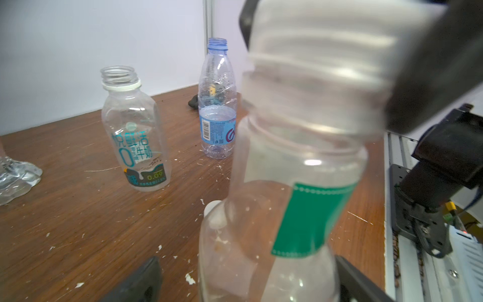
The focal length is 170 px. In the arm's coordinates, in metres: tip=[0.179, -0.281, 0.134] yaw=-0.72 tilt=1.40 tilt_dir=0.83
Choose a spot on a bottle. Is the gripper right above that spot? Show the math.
Bottle: at (131, 120)
Spot straight below the gripper: below the picture
Error right in the picture: about -0.138 m
Error up in the picture: about 0.154 m
Picture right, in the arm's axes = (cos(yaw), sin(yaw)) = (cos(-0.72), sin(-0.72)) = (0.752, -0.659)
Picture up, in the arm's axes = (-sin(yaw), cos(yaw)) = (0.659, 0.752)
Move = error right * picture right + error up * picture up = -0.138 * (0.752, -0.659) + 0.154 * (0.659, 0.752) = (-0.002, 0.207) m
Goal = tip + move = (0.179, -0.281) + (-0.002, 0.207) = (0.177, -0.074) m
Length of the move = sqrt((-0.002)^2 + 0.207^2) = 0.207 m
Lined up (within 0.02 m)? 0.207 >= 0.02, so no
